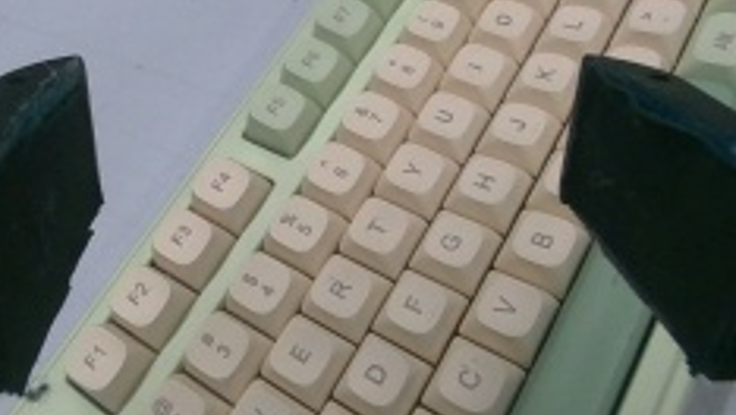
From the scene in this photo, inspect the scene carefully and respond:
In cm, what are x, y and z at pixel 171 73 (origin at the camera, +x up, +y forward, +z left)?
(5.5, 27.4, 8.2)

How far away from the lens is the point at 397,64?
200 mm

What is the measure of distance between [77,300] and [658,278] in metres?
0.195

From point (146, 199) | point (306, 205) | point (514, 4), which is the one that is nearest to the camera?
point (306, 205)

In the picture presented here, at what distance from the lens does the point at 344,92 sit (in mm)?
207

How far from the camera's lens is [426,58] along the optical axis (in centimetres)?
20.0

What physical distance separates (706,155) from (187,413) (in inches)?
5.06

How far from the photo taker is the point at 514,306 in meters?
0.164

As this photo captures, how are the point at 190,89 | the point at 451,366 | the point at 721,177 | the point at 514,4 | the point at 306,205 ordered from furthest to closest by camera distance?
the point at 190,89 > the point at 514,4 > the point at 306,205 > the point at 451,366 > the point at 721,177

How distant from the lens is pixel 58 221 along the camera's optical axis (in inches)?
3.51

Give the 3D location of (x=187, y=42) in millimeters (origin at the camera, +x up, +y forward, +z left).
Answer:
(70, 280, 77)

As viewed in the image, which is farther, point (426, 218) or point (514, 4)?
point (514, 4)

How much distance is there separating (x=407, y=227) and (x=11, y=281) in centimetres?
11.5

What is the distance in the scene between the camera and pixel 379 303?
0.574 ft

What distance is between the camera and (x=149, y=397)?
174 mm

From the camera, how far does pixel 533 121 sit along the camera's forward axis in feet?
0.610

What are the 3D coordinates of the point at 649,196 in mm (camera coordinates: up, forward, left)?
(2, 92, -36)

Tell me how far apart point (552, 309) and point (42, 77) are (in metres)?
0.123

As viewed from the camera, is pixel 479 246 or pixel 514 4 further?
pixel 514 4

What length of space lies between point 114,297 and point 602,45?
15.2 cm

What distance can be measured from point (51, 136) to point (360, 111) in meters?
0.117

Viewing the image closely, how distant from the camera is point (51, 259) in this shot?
87mm

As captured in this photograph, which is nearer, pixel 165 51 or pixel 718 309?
pixel 718 309
